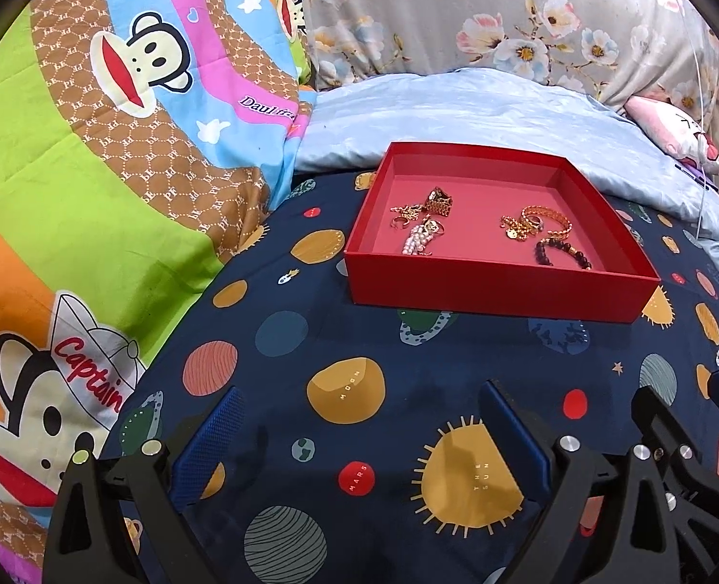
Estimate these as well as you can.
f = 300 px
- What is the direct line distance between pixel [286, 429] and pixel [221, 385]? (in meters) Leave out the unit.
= 0.062
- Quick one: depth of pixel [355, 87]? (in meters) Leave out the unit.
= 0.771
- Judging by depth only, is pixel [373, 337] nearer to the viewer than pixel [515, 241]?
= yep
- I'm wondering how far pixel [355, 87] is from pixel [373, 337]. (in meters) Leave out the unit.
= 0.884
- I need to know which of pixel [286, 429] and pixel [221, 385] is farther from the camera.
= pixel [221, 385]
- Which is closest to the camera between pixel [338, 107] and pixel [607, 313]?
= pixel [607, 313]
